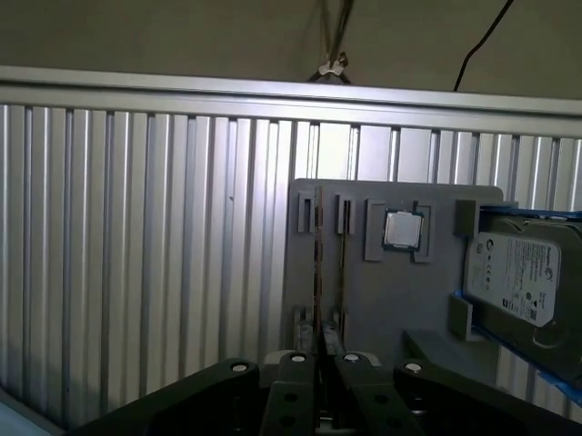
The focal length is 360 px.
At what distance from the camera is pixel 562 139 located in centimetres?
34.9

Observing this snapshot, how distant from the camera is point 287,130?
0.347 meters

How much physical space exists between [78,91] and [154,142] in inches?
3.44

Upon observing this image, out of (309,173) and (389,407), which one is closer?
(389,407)

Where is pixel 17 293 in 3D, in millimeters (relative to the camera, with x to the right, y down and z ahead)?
(-275, 73, 357)

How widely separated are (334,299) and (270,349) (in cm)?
8.2

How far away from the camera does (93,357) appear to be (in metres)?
0.359

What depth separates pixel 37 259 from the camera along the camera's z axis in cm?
35.5

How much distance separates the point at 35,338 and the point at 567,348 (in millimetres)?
453

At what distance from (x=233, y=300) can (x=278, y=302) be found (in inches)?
1.78

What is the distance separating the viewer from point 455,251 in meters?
0.345

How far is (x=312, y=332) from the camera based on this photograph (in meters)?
0.148

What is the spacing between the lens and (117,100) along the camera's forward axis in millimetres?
346

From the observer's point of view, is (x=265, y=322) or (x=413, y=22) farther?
(x=413, y=22)

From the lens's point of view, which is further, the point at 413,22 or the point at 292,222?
the point at 413,22

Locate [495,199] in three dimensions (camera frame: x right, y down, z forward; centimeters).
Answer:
(19.6, -2.1, 34.3)

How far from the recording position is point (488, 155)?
34.8cm

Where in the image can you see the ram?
(318, 273)
